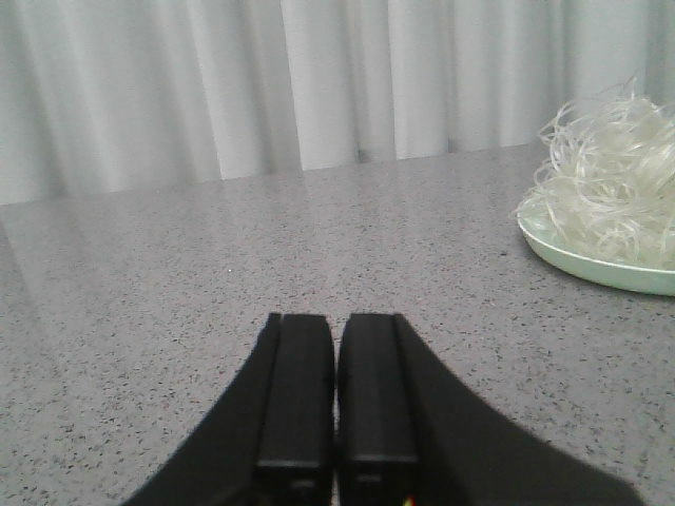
please estimate depth for point (x=445, y=328)
In inches, please. Just the number.
11.6
Which is at a greater distance from the camera, point (x=460, y=400) or point (x=633, y=189)?
point (x=633, y=189)
How far into the scene is point (x=57, y=65), counting from the camera in inches? Just the number.
27.2
Compute the depth of point (x=399, y=38) in camera coordinates. In inches, please. Just the number.
25.5
What's the distance between point (x=229, y=151) and point (x=57, y=65) in inches? Just the number.
9.8
Give me the range from the camera to point (x=229, y=151). In inches, please. Just the number.
28.0
Point (x=460, y=400) and point (x=399, y=38): distance in inches? Just the number.
24.8
What distance separates point (x=613, y=289) from the camera in inches? Just the number.
12.3
